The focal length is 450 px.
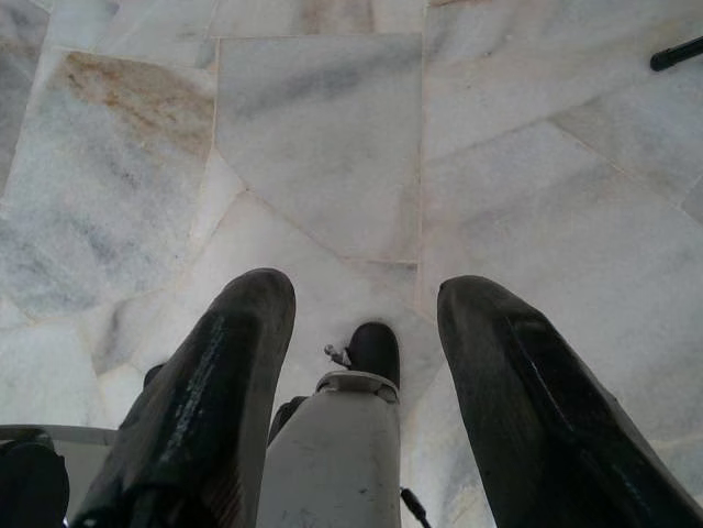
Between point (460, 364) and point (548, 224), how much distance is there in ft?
1.99

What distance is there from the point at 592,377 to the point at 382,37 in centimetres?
70.4

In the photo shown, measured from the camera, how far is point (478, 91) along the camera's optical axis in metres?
0.65

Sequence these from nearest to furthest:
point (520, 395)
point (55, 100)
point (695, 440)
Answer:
point (520, 395)
point (695, 440)
point (55, 100)

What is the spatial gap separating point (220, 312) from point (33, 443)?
0.28 meters

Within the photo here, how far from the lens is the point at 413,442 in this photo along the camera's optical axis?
0.62m

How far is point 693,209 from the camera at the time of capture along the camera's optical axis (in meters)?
0.61

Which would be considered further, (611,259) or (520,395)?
(611,259)

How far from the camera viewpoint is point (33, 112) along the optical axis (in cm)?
71.7

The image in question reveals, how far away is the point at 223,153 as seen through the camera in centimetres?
67.9

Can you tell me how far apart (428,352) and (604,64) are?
492 millimetres

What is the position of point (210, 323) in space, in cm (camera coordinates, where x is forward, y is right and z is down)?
(6.8, -2.1, 1.0)

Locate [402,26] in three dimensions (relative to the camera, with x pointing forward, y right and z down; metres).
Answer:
(0.670, 0.081, -0.353)

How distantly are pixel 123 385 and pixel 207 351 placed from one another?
2.328 ft

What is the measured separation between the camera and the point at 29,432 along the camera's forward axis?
281 mm

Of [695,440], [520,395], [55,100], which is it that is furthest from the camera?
[55,100]

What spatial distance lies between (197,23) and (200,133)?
17.9cm

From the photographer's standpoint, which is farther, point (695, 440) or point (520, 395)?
point (695, 440)

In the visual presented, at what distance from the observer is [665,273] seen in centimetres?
61.1

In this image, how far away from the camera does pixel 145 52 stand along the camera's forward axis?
0.70m

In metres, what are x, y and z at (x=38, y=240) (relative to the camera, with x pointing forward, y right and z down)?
(0.701, -0.492, -0.031)

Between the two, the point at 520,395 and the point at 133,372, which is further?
the point at 133,372

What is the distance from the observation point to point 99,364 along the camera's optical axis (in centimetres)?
67.7
